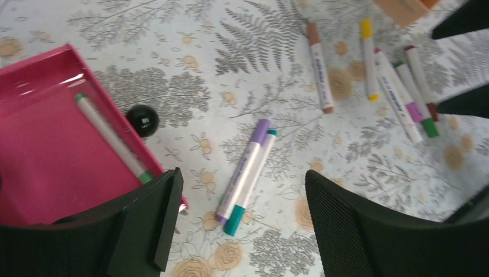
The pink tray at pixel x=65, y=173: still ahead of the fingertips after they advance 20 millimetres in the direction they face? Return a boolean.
True
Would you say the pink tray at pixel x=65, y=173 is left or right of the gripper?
Left
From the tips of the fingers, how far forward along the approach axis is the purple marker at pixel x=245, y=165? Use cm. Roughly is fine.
7 centimetres
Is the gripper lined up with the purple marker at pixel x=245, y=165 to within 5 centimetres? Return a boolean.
False
